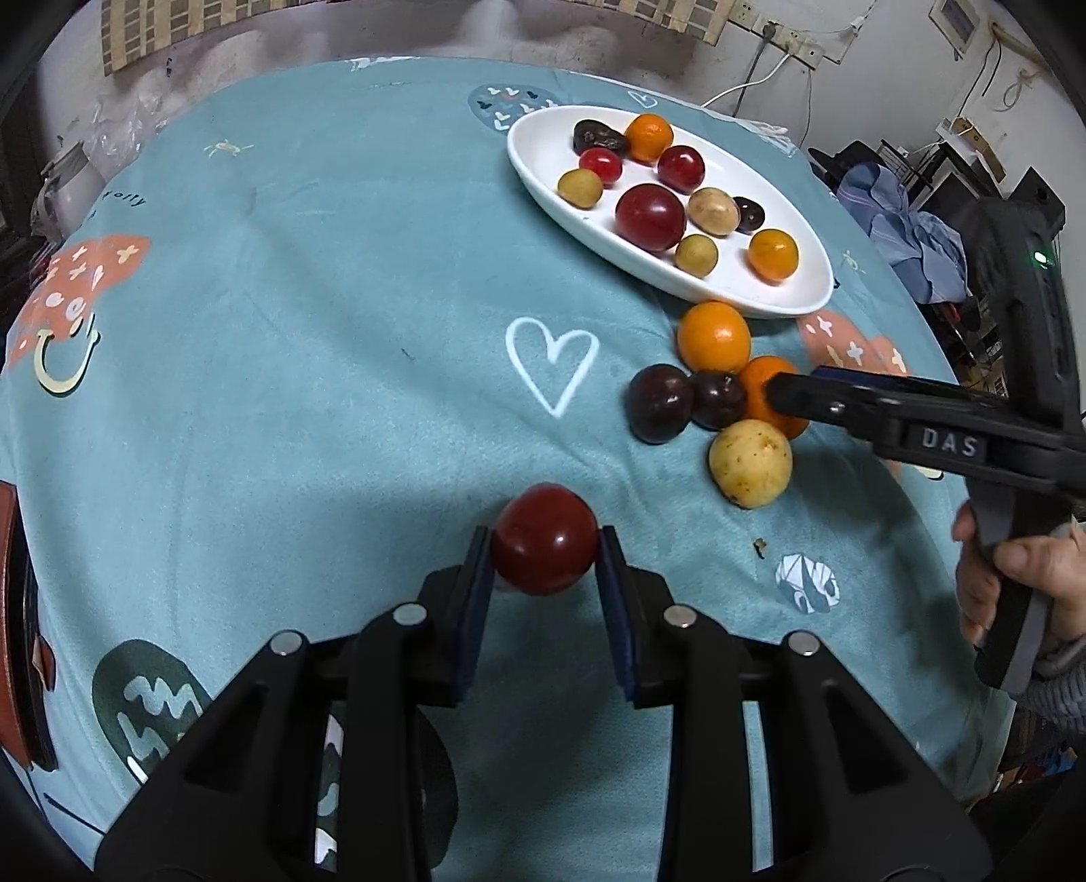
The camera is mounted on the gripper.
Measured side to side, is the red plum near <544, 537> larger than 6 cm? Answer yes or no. No
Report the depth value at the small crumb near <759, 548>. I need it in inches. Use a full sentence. The small crumb near <759, 548> appears at a camera distance of 6.5 in.
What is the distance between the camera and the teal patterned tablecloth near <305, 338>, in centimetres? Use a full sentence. The teal patterned tablecloth near <305, 338> sits 15.9 cm from the camera.
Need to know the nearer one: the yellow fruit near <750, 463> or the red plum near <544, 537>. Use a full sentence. Of the yellow fruit near <750, 463> and the red plum near <544, 537>, the camera is closer to the red plum.
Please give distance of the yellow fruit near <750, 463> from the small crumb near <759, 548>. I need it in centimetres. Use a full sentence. distance from the yellow fruit near <750, 463> to the small crumb near <759, 548> is roughly 4.2 cm
